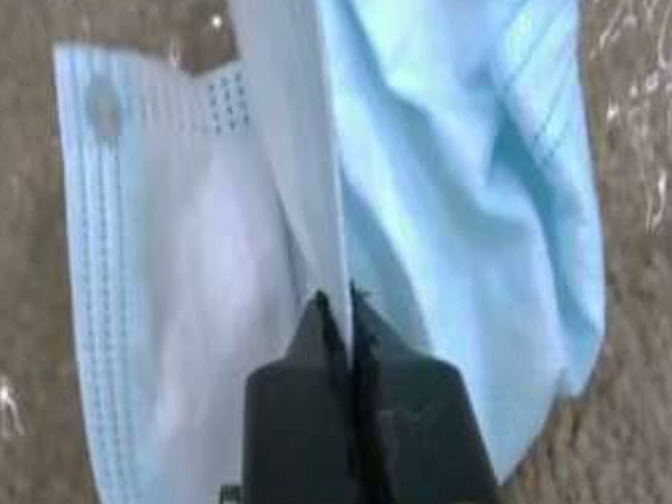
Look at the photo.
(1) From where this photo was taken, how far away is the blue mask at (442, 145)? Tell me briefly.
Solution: Roughly 0.146 m from the viewpoint.
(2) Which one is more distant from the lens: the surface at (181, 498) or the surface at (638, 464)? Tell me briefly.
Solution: The surface at (638, 464) is further away.
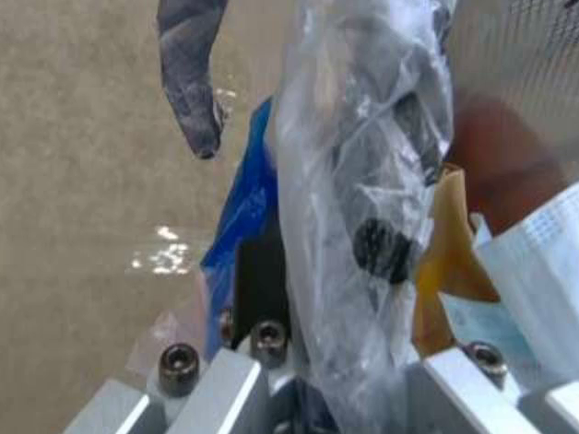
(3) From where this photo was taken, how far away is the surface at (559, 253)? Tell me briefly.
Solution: Roughly 0.157 m from the viewpoint.
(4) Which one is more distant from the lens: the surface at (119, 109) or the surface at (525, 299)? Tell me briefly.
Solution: The surface at (119, 109) is further away.
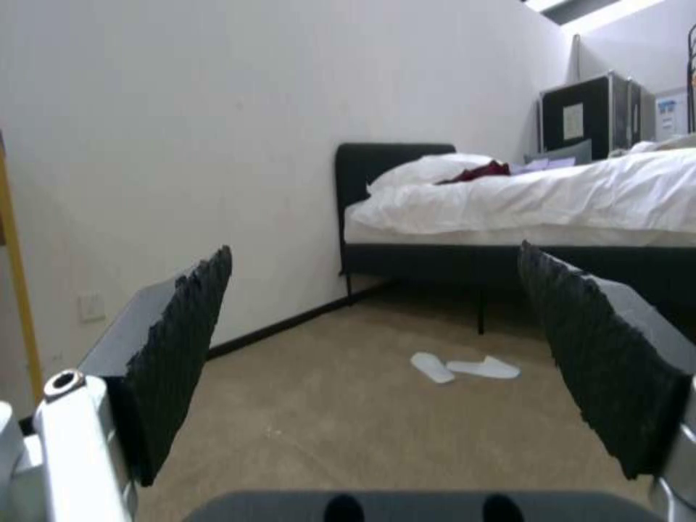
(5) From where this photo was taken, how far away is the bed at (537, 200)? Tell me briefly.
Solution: Roughly 1.449 m from the viewpoint.
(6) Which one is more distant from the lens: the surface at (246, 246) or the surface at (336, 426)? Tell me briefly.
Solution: The surface at (246, 246) is further away.
